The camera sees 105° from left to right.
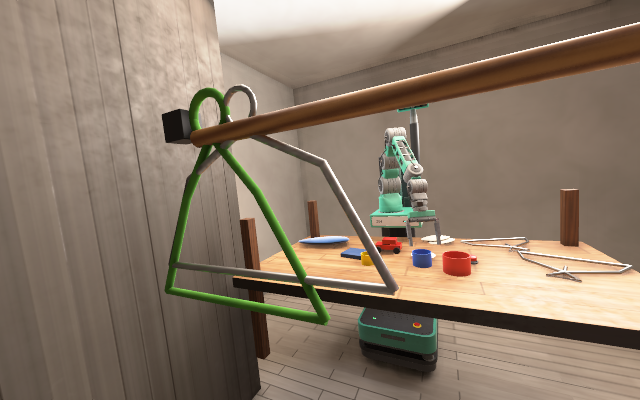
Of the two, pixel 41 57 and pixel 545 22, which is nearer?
pixel 41 57

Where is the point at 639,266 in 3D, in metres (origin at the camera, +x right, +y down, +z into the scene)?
(2.730, 0.568, 2.130)

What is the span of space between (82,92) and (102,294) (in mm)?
646

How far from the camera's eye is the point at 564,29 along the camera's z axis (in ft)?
7.055

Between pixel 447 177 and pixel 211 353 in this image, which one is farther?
pixel 447 177

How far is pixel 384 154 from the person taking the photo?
1.472 m

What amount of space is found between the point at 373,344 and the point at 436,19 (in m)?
2.522

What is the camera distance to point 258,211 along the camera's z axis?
2632 millimetres

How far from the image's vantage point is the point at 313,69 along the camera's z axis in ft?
9.184

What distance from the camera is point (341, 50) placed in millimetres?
2429

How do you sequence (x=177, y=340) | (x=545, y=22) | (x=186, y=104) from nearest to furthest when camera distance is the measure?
(x=177, y=340)
(x=186, y=104)
(x=545, y=22)

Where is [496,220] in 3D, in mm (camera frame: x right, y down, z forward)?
(1796, 209, 2536)

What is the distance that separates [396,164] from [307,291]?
1.198 meters

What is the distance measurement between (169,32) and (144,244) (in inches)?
34.55

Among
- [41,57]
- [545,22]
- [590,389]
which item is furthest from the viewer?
[545,22]

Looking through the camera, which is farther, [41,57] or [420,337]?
[420,337]

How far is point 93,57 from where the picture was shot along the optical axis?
2.663 feet

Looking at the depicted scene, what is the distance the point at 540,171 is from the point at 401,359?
2174 millimetres

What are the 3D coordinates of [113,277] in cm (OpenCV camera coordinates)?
(-69.3, 26.0, 83.6)

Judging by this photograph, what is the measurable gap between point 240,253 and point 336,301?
656 mm

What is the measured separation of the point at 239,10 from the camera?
1.738 meters

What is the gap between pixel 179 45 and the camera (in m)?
1.086

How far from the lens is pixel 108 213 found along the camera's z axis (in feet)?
2.726
